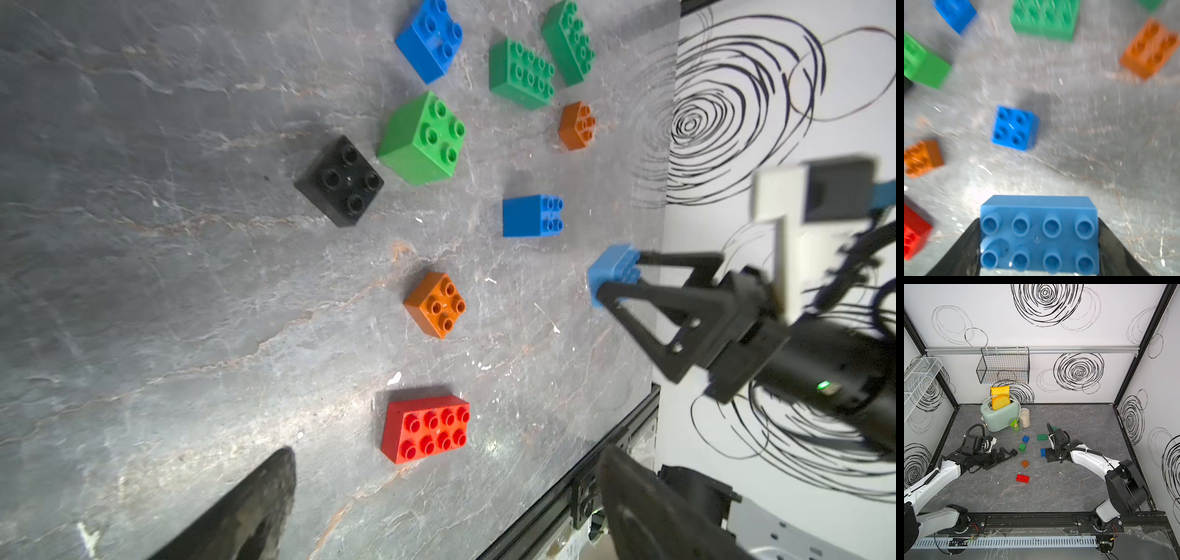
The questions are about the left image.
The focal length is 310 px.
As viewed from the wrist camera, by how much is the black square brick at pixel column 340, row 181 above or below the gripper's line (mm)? Up 60 mm.
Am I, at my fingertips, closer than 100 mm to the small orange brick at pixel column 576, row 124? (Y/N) N.
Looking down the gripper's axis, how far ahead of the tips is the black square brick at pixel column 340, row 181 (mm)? 98 mm.
